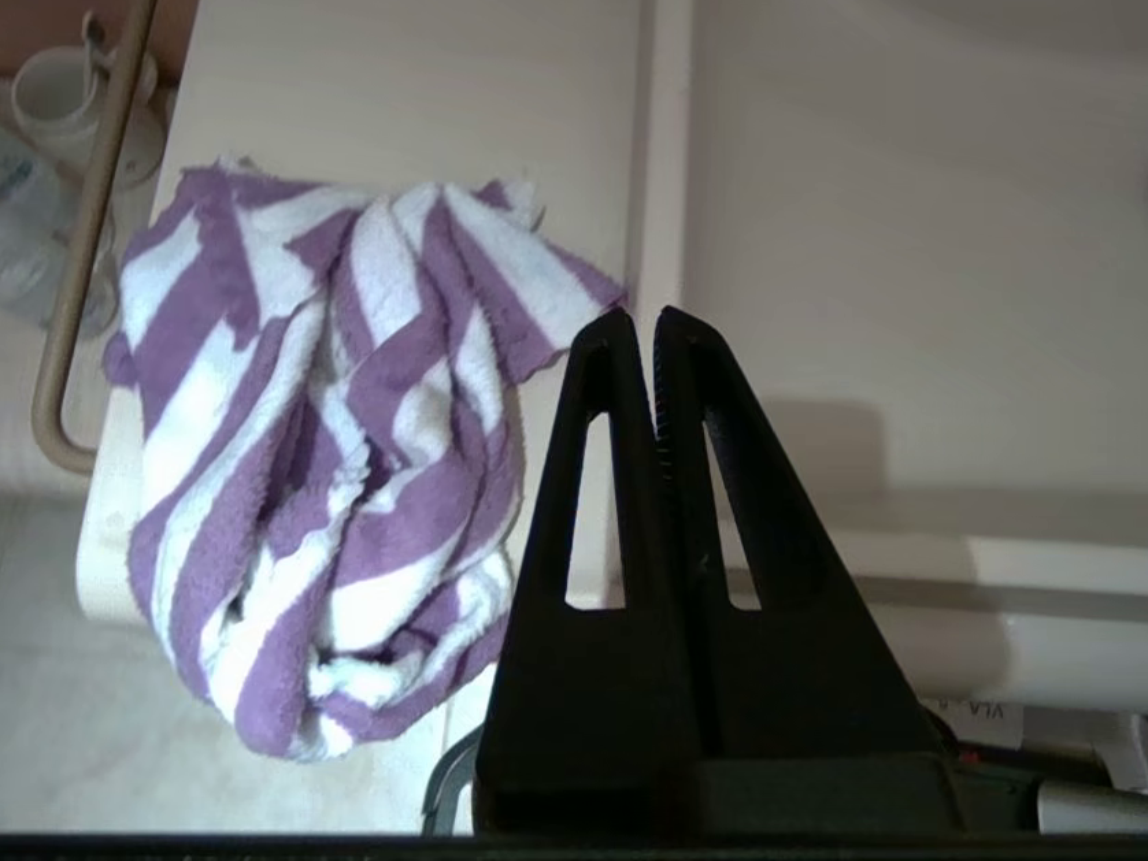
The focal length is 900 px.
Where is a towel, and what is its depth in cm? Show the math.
Location: (332, 449)
Endpoints: (337, 754), (374, 193)
Size in the image = sqrt((374 - 337)**2 + (754 - 193)**2) = 562 px
True size ~ 21.4 cm
Depth = focal length * true size / size in the image = 900 * 21.4 / 562 = 34.3 cm
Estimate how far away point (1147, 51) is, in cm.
46.3
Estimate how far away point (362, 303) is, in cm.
34.9
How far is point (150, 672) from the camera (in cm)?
115.0
